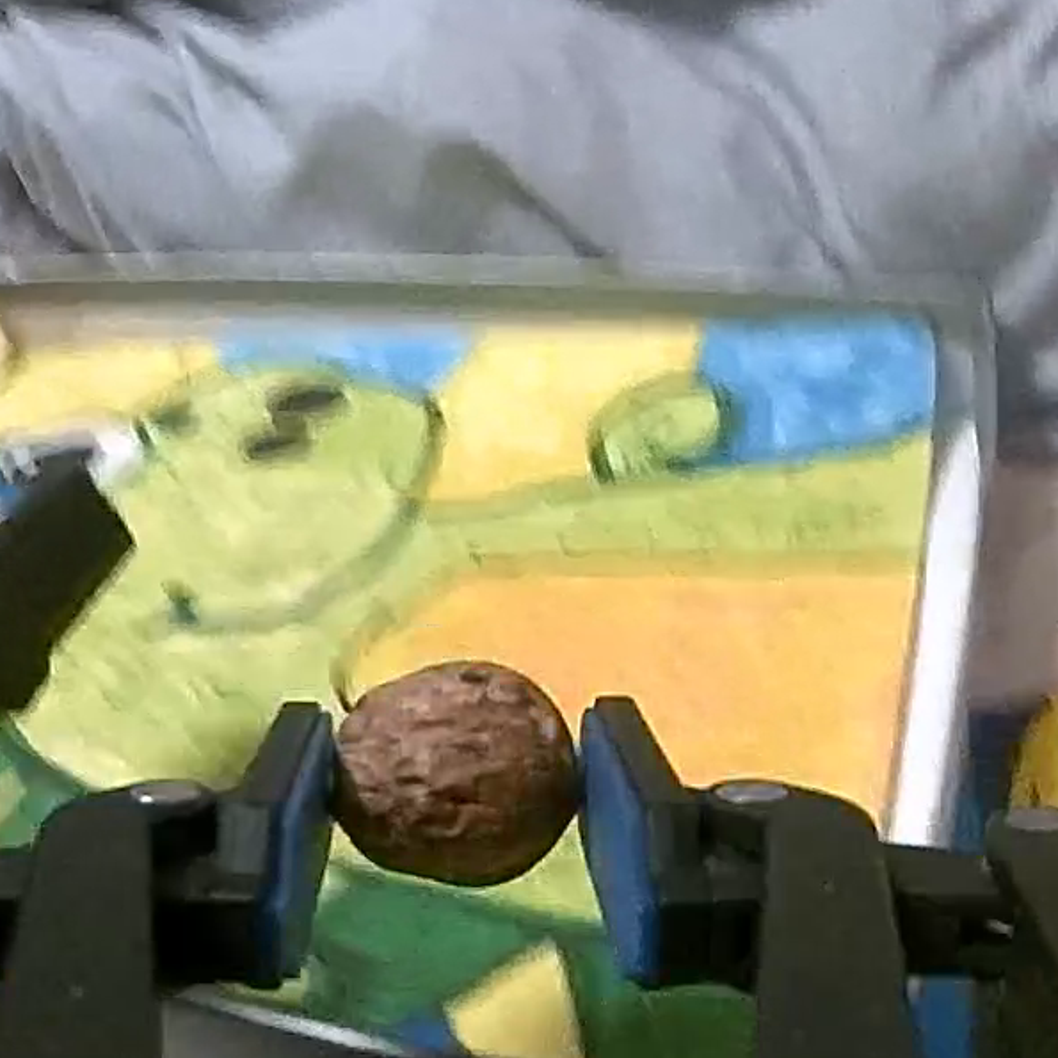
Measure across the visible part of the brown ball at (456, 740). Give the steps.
True span: about 2.3 cm
Edge pixels: (456, 662), (456, 884)
Apparent span = 884 - 662 = 222 px
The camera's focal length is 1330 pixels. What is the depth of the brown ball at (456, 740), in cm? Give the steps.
Distance = focal length * true span / apparent span = 1330 * 2.3 / 222 = 13.8 cm
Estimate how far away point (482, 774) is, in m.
0.130
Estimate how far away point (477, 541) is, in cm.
31.4
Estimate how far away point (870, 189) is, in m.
0.335
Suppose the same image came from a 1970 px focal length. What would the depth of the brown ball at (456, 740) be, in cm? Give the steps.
Distance = focal length * true span / apparent span = 1970 * 2.3 / 222 = 20.4 cm
